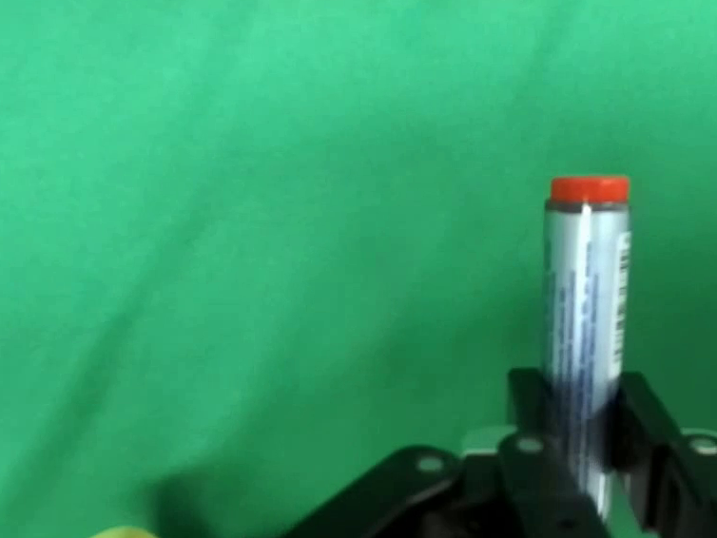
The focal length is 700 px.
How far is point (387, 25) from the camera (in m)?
0.222
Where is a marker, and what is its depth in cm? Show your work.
Location: (588, 288)
Edges: (548, 347), (623, 347)
Span in the image = 623 - 548 = 75 px
Real span ≈ 1.7 cm
Depth = focal length * real span / span in the image = 700 * 1.7 / 75 = 15.9 cm
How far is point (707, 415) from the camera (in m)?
0.284
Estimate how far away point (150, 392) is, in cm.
22.7
